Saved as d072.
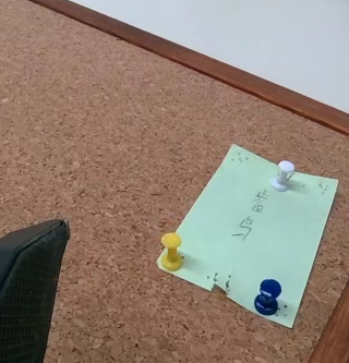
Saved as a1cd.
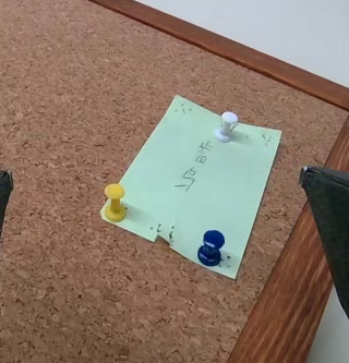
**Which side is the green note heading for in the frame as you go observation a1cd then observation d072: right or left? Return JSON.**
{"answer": "right"}

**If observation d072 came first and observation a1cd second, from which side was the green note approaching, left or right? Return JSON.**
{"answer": "right"}

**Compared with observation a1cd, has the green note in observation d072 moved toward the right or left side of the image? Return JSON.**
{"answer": "right"}

